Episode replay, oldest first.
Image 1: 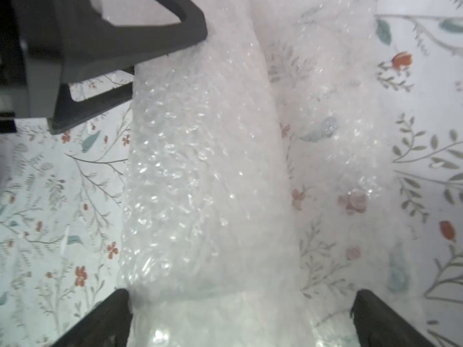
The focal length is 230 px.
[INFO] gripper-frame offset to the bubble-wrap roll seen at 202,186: left 0.8 inches, up 1.5 inches, forward 1.0 inches
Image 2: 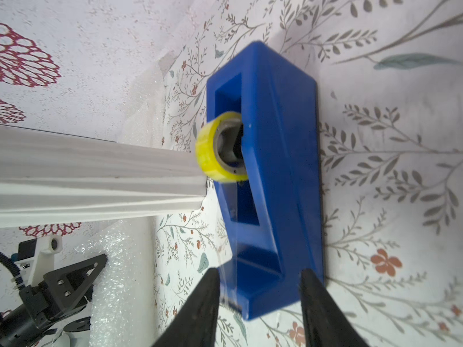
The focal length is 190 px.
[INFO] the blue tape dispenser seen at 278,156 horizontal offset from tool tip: right 0.4 inches
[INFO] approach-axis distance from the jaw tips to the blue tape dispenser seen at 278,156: 1.7 inches
